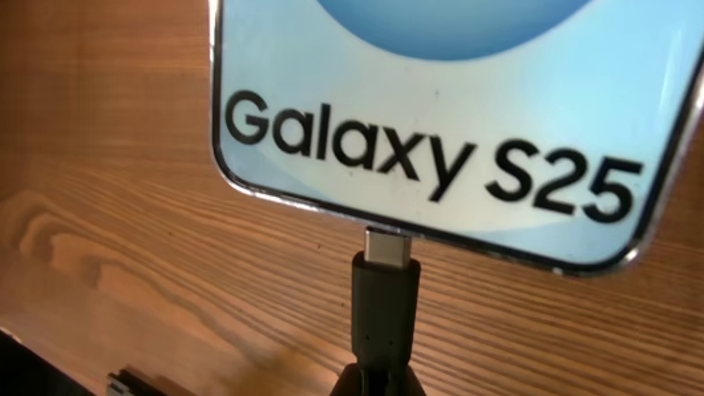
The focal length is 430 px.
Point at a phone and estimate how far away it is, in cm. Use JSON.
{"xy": [465, 116], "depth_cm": 6.1}
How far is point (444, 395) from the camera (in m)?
0.316
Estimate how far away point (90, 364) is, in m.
0.562
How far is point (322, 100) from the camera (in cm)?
6.7
